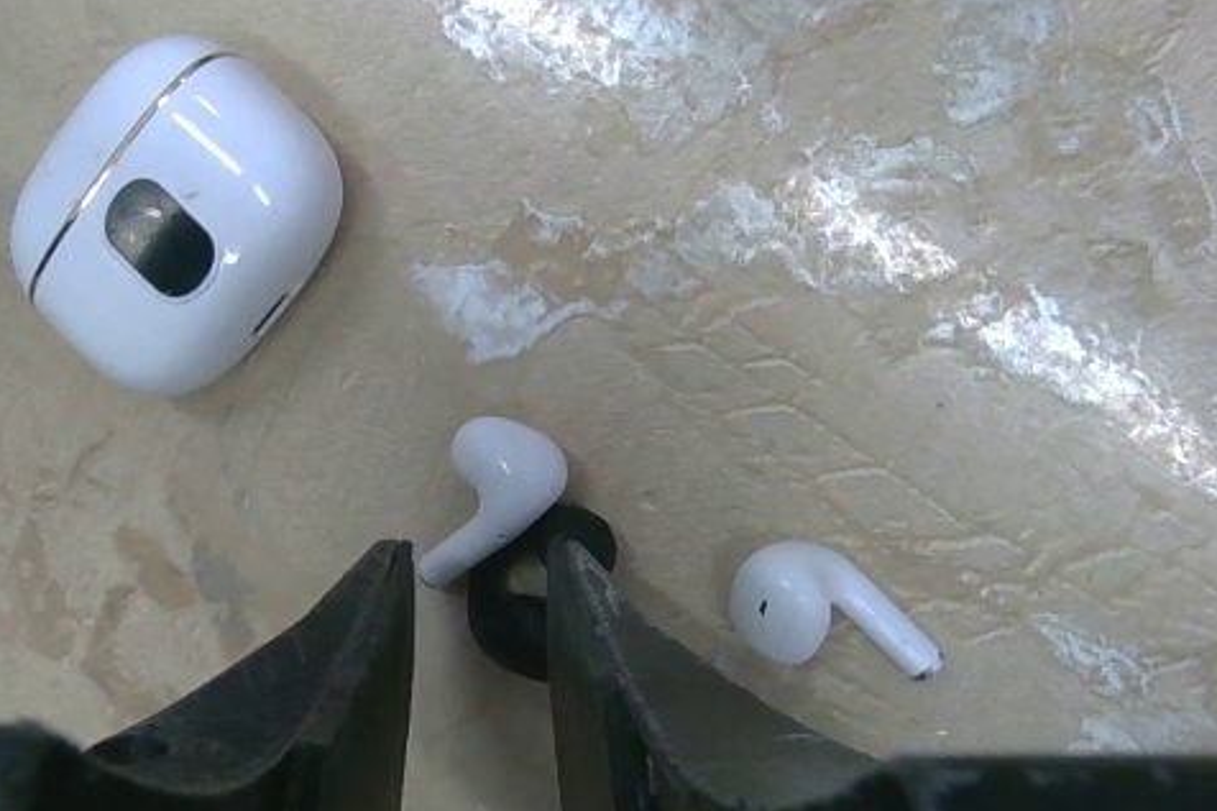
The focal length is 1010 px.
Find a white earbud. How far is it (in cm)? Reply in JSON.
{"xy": [512, 464], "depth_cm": 15.7}
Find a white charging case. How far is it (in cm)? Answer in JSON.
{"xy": [177, 211], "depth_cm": 14.9}
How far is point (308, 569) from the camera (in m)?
0.175
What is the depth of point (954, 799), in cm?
3.2
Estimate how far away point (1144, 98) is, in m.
0.137
